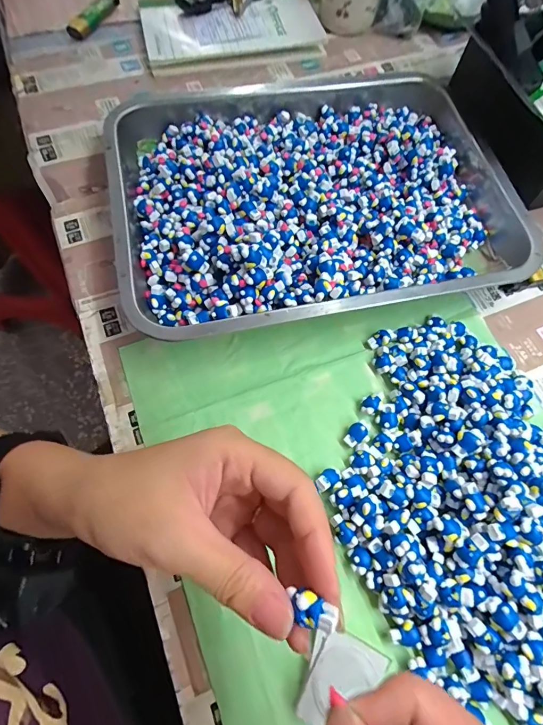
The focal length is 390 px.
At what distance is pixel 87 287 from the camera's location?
1.120ft

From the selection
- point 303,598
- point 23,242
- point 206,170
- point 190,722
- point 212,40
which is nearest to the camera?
point 303,598

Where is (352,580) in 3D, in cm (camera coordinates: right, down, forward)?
(5.4, 14.5, 26.0)

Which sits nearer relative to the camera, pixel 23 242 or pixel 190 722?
pixel 190 722

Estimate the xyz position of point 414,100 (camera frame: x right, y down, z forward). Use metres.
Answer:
(0.152, -0.279, 0.412)

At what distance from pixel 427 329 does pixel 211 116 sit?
0.962ft

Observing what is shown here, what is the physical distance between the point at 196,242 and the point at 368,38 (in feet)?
1.226

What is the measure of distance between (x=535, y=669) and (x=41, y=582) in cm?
28.0

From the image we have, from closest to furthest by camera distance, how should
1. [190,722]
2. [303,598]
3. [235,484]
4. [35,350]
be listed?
1. [303,598]
2. [235,484]
3. [190,722]
4. [35,350]

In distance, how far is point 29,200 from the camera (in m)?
0.812

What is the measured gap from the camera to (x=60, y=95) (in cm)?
40.7

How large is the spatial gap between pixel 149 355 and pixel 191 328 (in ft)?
0.196

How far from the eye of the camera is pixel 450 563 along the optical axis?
247 mm

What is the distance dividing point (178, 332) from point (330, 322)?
0.128 meters

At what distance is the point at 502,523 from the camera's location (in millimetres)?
243

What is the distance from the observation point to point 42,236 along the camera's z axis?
0.840 metres

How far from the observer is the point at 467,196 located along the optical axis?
38.0cm

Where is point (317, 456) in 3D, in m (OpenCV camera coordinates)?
(0.034, 0.070, 0.290)

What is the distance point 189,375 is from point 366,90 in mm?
361

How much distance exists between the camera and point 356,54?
1.491 ft

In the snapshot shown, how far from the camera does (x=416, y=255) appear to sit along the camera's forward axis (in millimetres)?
336

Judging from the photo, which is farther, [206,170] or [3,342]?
[3,342]

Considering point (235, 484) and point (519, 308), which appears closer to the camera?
point (235, 484)
